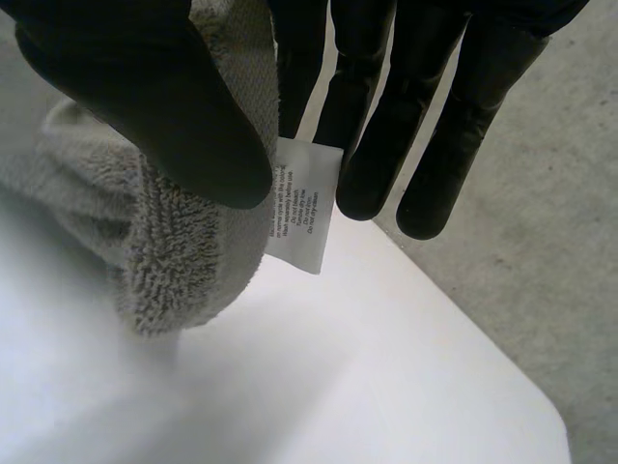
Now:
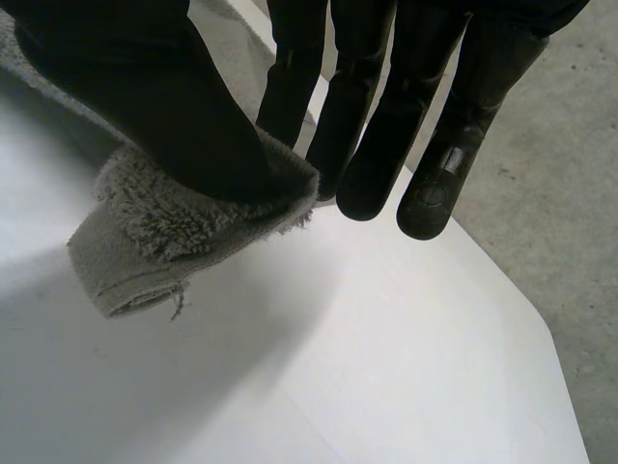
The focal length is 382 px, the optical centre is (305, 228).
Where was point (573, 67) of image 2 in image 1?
[550, 168]
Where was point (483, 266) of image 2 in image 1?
[483, 356]
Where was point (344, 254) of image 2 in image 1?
[317, 363]
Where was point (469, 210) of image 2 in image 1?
[471, 298]
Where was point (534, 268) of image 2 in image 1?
[542, 356]
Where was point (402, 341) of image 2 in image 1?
[365, 446]
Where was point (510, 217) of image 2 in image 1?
[511, 304]
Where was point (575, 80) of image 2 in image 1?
[554, 180]
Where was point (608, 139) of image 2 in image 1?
[595, 232]
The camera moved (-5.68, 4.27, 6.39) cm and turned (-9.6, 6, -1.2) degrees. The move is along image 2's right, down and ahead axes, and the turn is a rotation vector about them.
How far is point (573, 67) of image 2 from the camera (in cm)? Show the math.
Match in image 1: (550, 168)
Lens distortion: small
Without the rotation = (550, 168) rotated by (9.6, -6, 1.2) degrees = (507, 110)
Shift in x = 507 - 573 = -66 px
Pixels from centre = 507 - 305 = 202 px
Depth = (focal length * move right - pixels from centre * move ahead) / shift = (382 * (-5.68) - 202 * 6.39) / (-66) = (-2169.76 - 1290.78) / (-66) = -3460.54 / (-66) = 52.4 cm
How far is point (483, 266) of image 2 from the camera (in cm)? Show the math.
Match in image 1: (483, 356)
Lens distortion: small
Without the rotation = (483, 356) rotated by (9.6, -6, 1.2) degrees = (429, 287)
Shift in x = 429 - 483 = -54 px
Pixels from centre = 429 - 305 = 124 px
Depth = (focal length * move right - pixels from centre * move ahead) / shift = (382 * (-5.68) - 124 * 6.39) / (-54) = (-2169.76 - 792.36) / (-54) = -2962.12 / (-54) = 54.9 cm
